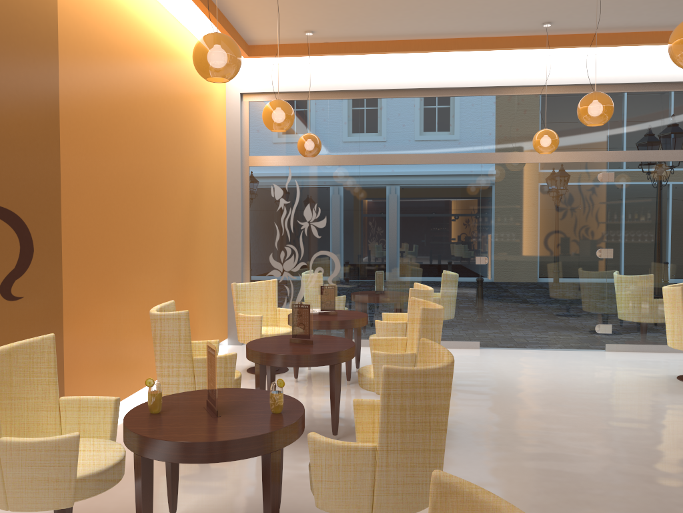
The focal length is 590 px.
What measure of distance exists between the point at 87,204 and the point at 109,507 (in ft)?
7.54

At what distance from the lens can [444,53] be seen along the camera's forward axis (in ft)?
25.0

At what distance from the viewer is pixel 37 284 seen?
398cm

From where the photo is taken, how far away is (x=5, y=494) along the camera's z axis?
8.43 feet

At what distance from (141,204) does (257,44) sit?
3.18 m

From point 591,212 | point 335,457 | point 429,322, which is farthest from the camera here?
point 591,212

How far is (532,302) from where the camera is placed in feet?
26.0

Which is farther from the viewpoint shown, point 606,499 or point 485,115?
point 485,115

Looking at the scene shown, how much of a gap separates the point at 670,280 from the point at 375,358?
5.25 metres

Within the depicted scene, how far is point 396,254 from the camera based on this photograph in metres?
8.10

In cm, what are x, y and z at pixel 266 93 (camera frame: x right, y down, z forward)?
(-104, -225, 817)

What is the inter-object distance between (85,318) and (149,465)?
230cm

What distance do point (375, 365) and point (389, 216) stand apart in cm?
393

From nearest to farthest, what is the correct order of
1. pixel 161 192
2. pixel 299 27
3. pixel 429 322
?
pixel 429 322
pixel 161 192
pixel 299 27

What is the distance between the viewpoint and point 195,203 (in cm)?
700

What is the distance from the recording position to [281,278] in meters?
8.27

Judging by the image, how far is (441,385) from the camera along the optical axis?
255 cm

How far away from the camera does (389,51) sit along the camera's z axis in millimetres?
7483

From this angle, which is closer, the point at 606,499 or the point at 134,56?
the point at 606,499

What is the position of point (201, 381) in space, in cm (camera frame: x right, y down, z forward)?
(-100, 89, 425)

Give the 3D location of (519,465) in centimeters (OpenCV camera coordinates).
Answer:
(119, 140, 397)

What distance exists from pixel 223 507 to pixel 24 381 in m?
1.28

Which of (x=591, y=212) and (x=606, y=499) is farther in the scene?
(x=591, y=212)
